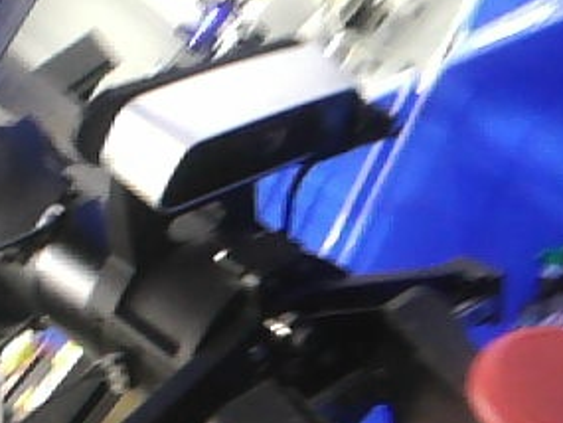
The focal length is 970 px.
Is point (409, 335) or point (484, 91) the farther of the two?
point (484, 91)

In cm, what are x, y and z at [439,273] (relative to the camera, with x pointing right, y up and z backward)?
(4.9, -1.9, -30.1)

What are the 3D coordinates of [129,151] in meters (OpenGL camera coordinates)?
(-0.038, 0.015, -0.248)

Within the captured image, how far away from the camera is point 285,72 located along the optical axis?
0.884ft

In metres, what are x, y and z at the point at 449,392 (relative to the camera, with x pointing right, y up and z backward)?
(0.043, -0.047, -0.248)

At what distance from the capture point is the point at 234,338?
254mm

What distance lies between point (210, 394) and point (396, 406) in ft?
0.188

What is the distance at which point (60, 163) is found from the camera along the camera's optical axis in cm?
35.2

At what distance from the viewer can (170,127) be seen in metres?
0.242

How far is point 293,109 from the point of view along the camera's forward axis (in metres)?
0.258

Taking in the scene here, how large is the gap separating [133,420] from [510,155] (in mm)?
497

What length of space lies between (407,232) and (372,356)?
0.392m

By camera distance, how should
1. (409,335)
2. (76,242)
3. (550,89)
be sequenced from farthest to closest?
(550,89), (76,242), (409,335)

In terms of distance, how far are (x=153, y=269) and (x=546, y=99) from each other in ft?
1.406

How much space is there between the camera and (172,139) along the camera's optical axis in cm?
24.0

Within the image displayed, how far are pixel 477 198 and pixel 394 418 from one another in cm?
42.3

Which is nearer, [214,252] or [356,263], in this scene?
[214,252]

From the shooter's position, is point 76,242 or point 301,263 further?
point 76,242

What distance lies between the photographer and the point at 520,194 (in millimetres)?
691

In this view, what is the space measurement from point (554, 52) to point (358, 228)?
0.180 m

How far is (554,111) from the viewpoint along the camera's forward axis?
0.653m

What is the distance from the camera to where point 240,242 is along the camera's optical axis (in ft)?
0.905

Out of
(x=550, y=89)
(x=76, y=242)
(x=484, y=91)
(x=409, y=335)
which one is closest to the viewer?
(x=409, y=335)
